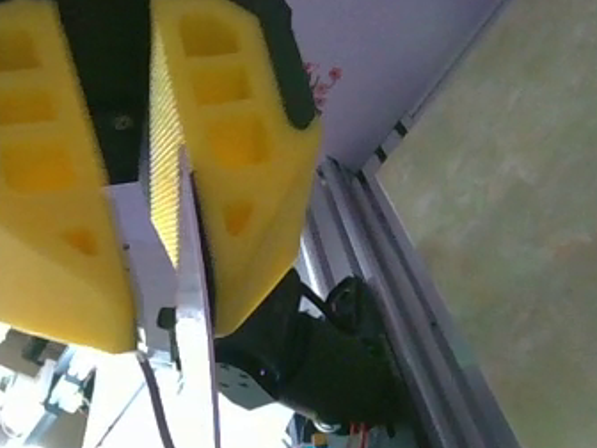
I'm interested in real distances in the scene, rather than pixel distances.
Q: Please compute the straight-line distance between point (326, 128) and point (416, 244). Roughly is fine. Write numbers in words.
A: Twenty-four centimetres.
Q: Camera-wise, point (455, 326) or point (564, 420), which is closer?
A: Point (564, 420).
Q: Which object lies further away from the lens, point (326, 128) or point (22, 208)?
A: Point (326, 128).
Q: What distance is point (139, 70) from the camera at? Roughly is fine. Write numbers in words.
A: Sixteen centimetres.
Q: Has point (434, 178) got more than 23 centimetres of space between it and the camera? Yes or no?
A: Yes.
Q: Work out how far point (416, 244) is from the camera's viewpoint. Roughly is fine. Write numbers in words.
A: Fifty-two centimetres.
